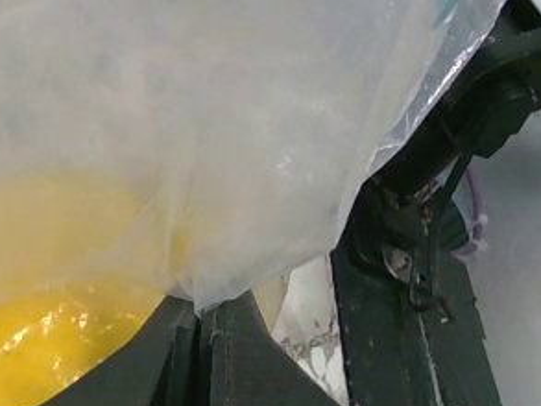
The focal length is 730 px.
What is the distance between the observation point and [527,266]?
58.2cm

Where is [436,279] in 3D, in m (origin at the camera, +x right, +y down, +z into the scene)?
(0.107, 0.049, 0.470)

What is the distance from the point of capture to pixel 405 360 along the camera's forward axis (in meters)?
0.404

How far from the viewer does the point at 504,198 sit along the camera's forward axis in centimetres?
64.3

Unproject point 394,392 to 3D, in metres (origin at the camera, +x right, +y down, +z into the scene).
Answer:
(0.064, 0.099, 0.381)

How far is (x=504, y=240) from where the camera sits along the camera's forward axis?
23.09 inches

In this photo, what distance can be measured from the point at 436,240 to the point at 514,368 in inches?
3.78

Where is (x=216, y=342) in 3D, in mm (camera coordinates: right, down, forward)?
(-8, 20, 103)

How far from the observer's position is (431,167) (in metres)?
0.471

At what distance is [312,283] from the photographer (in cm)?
39.7

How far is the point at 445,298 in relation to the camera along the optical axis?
1.543ft

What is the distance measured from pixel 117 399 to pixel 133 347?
19 mm

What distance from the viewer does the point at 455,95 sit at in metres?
0.426

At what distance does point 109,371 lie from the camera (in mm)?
93
